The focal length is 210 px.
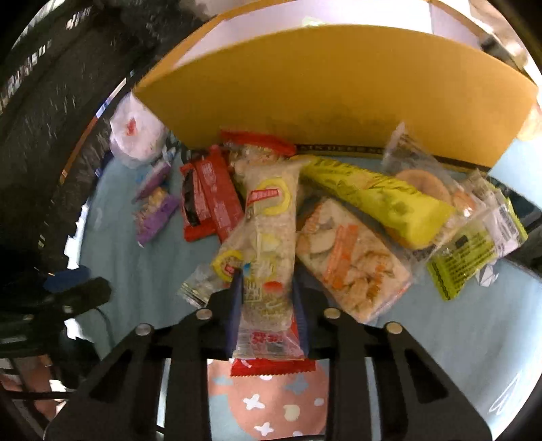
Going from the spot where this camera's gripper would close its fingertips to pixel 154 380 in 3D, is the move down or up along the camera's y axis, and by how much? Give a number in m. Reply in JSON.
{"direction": "down", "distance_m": 0.018}

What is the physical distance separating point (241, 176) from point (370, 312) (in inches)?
5.54

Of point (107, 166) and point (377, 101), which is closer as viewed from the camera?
point (377, 101)

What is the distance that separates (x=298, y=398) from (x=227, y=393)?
6.5 cm

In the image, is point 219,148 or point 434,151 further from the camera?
point 219,148

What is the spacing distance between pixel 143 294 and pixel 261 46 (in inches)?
10.31

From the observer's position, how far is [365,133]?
13.6 cm

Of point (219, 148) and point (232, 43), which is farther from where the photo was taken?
point (219, 148)

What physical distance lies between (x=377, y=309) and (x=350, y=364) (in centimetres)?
6.8

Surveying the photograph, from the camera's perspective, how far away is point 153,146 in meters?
0.272

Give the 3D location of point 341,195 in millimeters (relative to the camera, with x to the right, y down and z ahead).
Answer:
(45, -16, 122)

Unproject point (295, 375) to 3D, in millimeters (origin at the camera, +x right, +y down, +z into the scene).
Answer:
(20, 118, 127)

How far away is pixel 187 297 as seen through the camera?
0.180 meters

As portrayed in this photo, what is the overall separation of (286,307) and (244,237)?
5.0cm

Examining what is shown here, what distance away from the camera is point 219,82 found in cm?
12.0

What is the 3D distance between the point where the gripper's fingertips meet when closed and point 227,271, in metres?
0.029

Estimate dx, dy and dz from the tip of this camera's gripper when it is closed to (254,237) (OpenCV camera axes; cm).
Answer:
(-0.9, -2.8, -1.0)

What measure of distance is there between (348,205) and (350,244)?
0.027 m

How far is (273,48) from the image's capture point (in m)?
0.087

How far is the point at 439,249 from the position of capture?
0.102 meters

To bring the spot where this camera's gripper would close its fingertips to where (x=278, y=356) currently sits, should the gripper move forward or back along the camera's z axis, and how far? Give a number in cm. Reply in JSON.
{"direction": "back", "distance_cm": 1.8}

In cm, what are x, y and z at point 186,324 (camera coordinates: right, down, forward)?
(-3.2, 4.0, 7.0)

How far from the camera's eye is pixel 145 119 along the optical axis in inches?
10.43

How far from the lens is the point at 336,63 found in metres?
0.087

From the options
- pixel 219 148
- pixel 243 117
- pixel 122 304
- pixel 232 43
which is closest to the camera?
pixel 232 43

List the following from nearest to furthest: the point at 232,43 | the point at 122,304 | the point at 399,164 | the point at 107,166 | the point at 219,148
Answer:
1. the point at 232,43
2. the point at 399,164
3. the point at 219,148
4. the point at 122,304
5. the point at 107,166

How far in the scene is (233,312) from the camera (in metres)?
0.083
